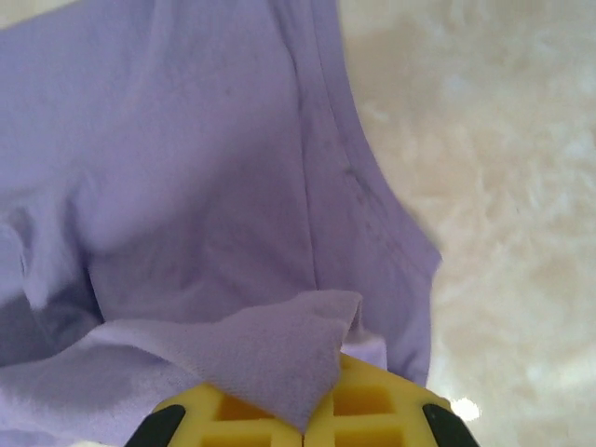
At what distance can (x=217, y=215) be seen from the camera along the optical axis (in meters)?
0.234

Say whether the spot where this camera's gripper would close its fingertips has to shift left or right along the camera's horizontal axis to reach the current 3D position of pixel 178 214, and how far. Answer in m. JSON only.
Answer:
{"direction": "left", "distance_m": 0.078}

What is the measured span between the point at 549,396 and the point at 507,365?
0.100 ft

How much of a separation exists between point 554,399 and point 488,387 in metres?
0.039

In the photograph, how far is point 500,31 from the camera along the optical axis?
222 mm

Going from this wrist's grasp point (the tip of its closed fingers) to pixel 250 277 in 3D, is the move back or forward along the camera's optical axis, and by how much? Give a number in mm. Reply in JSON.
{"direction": "forward", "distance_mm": 137}

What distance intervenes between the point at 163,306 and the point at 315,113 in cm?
15.4

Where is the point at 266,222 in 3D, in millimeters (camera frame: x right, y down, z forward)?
(-20, -3, 232)

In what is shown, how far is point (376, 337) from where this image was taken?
21.9cm

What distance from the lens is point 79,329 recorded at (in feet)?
0.760

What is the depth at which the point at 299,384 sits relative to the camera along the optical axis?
0.232ft

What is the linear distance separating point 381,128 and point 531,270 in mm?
125

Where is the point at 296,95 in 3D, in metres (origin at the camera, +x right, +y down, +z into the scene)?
(-0.001, -0.083, 0.231)

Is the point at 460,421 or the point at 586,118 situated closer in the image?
the point at 460,421

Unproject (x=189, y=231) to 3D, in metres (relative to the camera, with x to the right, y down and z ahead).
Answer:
(-0.070, 0.003, 0.235)

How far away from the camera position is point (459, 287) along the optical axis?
0.222m

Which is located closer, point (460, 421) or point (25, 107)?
point (460, 421)

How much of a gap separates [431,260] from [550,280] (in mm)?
72

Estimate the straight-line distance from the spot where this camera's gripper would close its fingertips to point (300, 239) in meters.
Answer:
0.139

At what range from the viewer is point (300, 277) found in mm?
230

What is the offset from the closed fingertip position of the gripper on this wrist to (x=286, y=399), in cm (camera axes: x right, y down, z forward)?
(-0.3, -0.4, -2.7)

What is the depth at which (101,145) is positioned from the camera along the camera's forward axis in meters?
0.240

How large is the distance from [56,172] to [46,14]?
0.107 metres

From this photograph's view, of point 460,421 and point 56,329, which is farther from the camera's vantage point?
point 56,329

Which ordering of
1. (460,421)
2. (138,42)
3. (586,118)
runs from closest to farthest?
(460,421), (586,118), (138,42)

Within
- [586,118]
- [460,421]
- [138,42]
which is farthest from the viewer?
[138,42]

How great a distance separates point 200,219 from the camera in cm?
23.5
